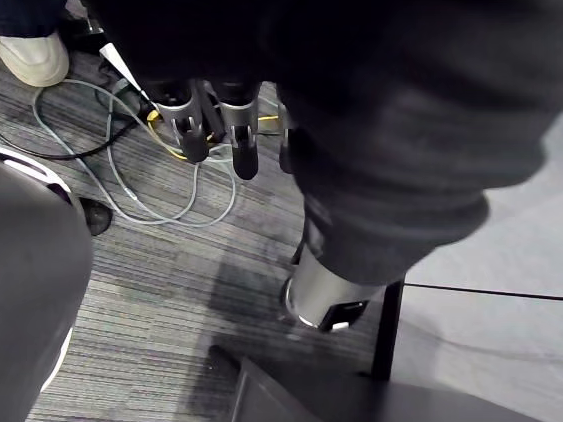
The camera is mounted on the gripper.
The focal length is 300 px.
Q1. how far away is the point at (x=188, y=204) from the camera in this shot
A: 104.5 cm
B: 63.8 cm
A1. B: 63.8 cm

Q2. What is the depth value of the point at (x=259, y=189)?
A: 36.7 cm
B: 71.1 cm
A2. B: 71.1 cm

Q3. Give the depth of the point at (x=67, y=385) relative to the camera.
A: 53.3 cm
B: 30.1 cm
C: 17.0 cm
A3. A: 53.3 cm

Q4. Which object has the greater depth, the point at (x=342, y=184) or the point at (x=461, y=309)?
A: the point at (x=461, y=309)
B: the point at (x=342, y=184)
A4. A: the point at (x=461, y=309)

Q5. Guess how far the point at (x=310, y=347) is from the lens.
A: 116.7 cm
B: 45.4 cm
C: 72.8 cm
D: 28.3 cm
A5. C: 72.8 cm

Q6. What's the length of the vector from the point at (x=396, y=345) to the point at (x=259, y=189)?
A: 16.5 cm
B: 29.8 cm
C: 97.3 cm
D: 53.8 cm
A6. D: 53.8 cm

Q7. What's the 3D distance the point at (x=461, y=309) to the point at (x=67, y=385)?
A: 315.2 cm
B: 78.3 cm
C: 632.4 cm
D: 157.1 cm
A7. B: 78.3 cm

